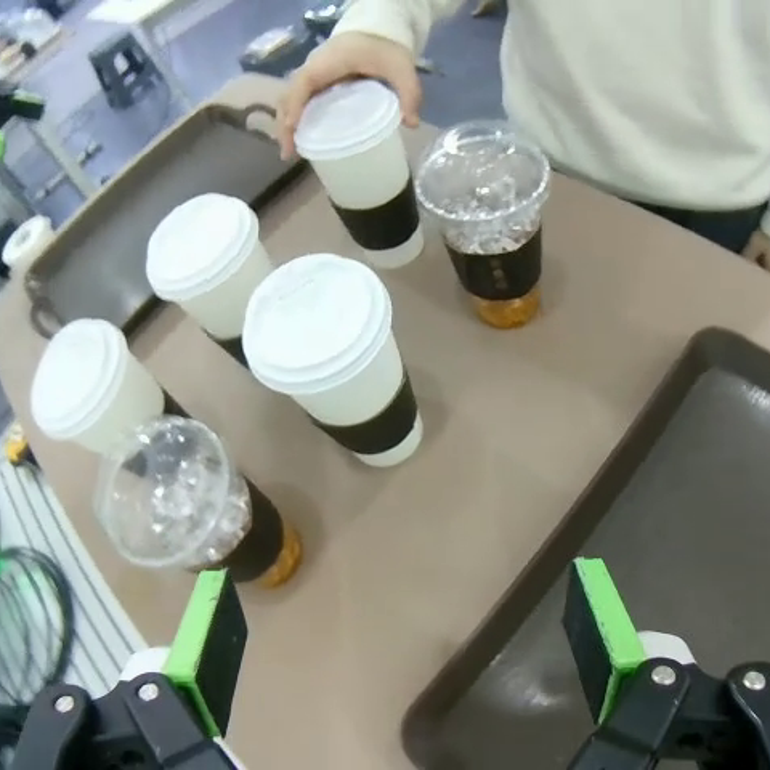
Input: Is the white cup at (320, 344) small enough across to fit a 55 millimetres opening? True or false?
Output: false
